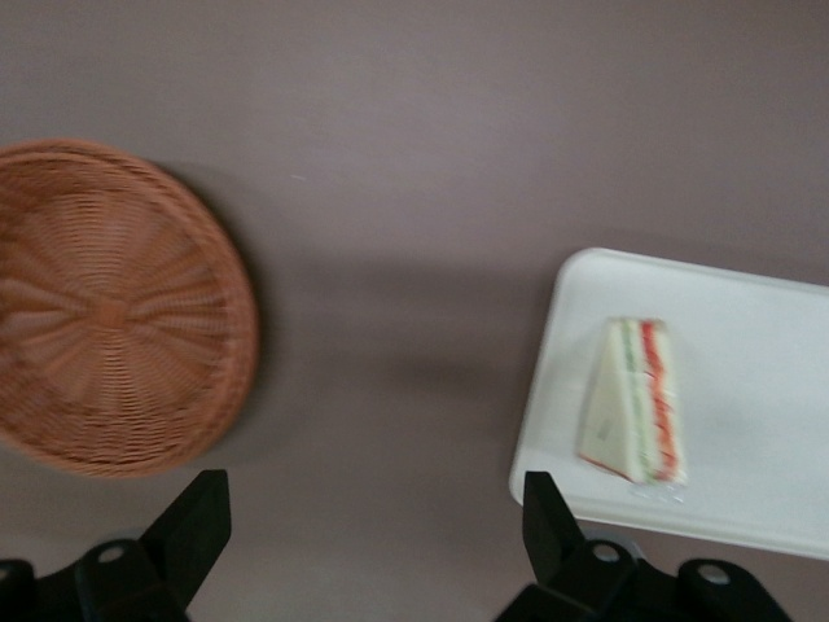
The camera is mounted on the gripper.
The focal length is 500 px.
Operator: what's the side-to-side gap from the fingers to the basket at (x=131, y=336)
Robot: Left 9.9 inches.
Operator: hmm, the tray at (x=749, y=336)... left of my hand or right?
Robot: Right.
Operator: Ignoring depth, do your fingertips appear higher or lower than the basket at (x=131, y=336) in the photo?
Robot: Lower.
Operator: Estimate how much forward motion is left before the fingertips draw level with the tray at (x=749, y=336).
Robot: 11.6 inches.
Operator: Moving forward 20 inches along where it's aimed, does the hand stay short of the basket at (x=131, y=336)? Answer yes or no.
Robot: No.
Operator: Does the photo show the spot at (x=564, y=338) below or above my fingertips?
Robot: Above.
